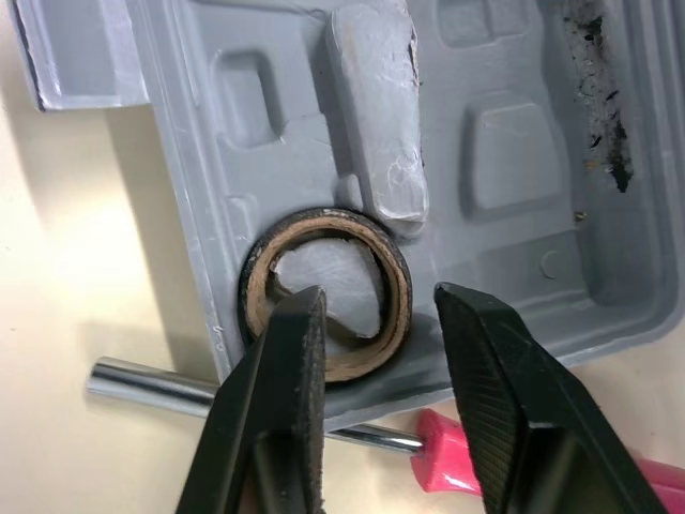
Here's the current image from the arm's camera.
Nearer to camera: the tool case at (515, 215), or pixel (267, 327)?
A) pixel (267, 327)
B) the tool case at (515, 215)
A

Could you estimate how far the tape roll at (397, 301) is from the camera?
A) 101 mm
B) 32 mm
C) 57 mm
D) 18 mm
A

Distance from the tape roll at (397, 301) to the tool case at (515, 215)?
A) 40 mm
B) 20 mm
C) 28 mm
A

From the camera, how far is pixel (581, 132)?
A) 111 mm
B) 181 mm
A

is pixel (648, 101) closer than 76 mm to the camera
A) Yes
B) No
B

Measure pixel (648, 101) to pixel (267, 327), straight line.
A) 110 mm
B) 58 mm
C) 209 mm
A

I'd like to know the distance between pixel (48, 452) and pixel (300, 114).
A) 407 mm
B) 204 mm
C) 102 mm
C

